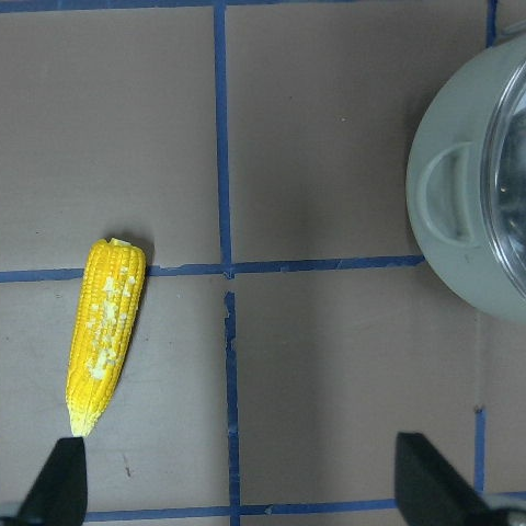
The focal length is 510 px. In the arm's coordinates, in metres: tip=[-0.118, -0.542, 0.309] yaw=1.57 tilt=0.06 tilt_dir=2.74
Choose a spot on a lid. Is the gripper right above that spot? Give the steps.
Lid: pixel (514, 185)
Where the gripper would land: (205, 307)
Error right in the picture ≈ 0.262 m
Error up in the picture ≈ 0.102 m
Picture right, in the arm's axes = (cos(yaw), sin(yaw)) = (cos(1.57), sin(1.57)) = (0.001, 1.000)
Picture up, in the arm's axes = (-sin(yaw), cos(yaw)) = (-1.000, 0.001)
Move = error right · picture right + error up · picture up = 0.262 · (0.001, 1.000) + 0.102 · (-1.000, 0.001) = (-0.102, 0.262) m
New position = tip + move = (-0.118, -0.542) + (-0.102, 0.262) = (-0.220, -0.280) m
Length of the move = √((-0.102)² + 0.262²) = 0.281 m
Lined up (within 0.02 m)? 0.281 ≥ 0.02, so no
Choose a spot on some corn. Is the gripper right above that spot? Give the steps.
Corn: pixel (114, 273)
Where the gripper would land: (205, 307)
Error right in the picture ≈ -0.076 m
Error up in the picture ≈ 0.038 m
Picture right, in the arm's axes = (cos(yaw), sin(yaw)) = (cos(1.57), sin(1.57)) = (0.001, 1.000)
Picture up, in the arm's axes = (-sin(yaw), cos(yaw)) = (-1.000, 0.001)
Move = error right · picture right + error up · picture up = -0.076 · (0.001, 1.000) + 0.038 · (-1.000, 0.001) = (-0.038, -0.076) m
New position = tip + move = (-0.118, -0.542) + (-0.038, -0.076) = (-0.156, -0.618) m
Length of the move = √((-0.038)² + (-0.076)²) = 0.085 m
Lined up (within 0.02 m)? 0.085 ≥ 0.02, so no
